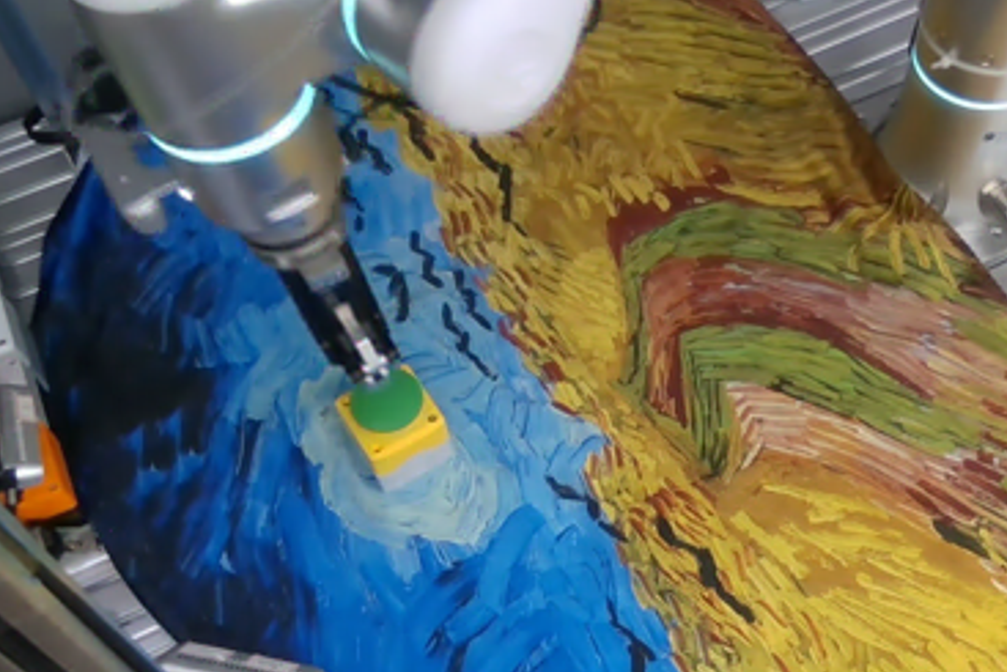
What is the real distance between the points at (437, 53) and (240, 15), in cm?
10.8
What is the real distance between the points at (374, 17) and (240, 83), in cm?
8.5
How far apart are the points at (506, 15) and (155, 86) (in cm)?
19.7
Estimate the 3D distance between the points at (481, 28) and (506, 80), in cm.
3.5
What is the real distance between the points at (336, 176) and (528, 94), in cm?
17.3
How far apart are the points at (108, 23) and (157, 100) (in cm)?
5.4
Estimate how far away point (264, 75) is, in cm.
69.2
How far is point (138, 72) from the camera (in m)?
0.67
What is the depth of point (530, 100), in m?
0.69
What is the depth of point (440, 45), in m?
0.64
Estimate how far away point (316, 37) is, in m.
0.68
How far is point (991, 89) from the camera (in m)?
1.08
